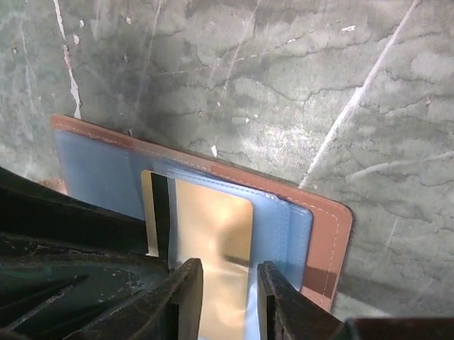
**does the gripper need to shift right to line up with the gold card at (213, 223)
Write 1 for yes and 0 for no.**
0

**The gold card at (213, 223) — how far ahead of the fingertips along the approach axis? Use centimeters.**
1.8cm

